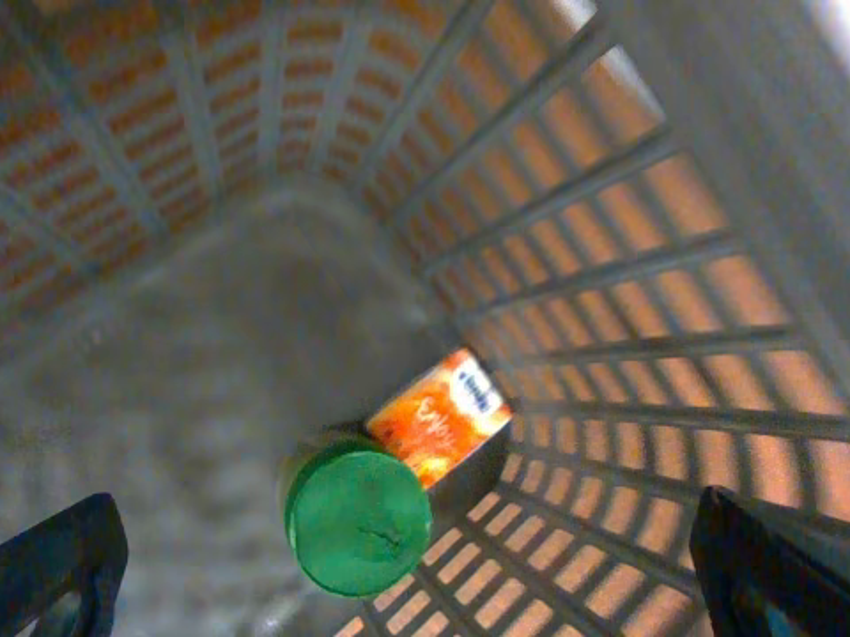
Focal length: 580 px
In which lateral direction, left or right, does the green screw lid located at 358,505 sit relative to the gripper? left
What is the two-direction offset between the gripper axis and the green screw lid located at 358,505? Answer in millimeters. 24 millimeters left; 118 millimeters down
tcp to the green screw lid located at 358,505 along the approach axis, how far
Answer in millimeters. 126 millimeters
